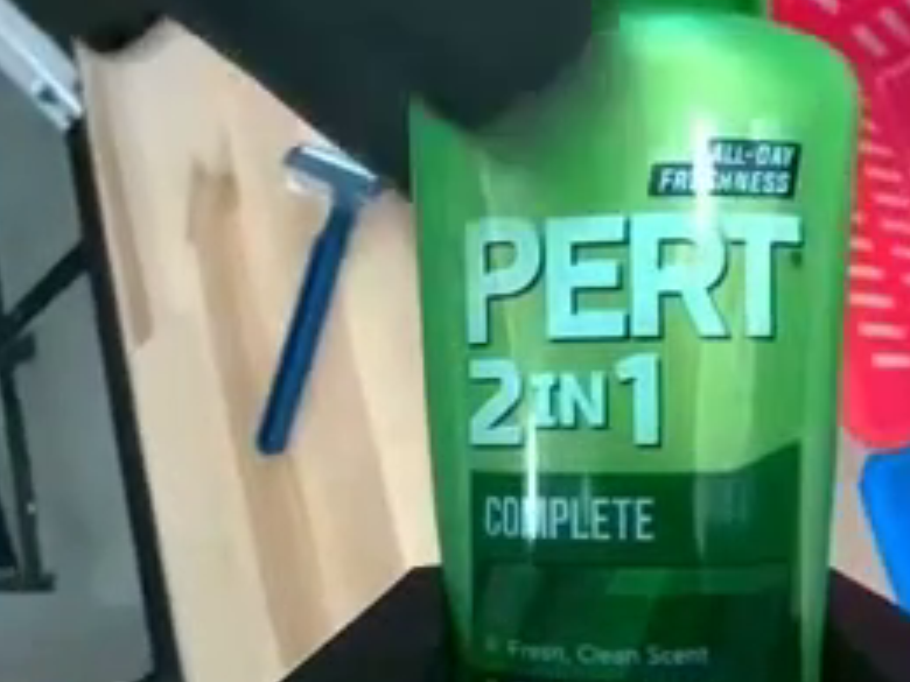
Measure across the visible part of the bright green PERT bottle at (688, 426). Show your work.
Actual size ~ 3.2 cm
Endpoints: (428, 426), (838, 426)
Size in the image = 838 - 428 = 410 px
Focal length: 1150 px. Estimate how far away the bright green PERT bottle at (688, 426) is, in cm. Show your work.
Distance from the camera = focal length * actual size / size in the image = 1150 * 3.2 / 410 = 9.0 cm
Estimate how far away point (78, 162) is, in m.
0.518
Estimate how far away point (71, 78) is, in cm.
51.9
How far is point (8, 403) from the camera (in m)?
1.986
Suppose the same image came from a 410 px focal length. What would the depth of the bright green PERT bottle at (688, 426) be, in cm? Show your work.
Distance from the camera = focal length * actual size / size in the image = 410 * 3.2 / 410 = 3.2 cm
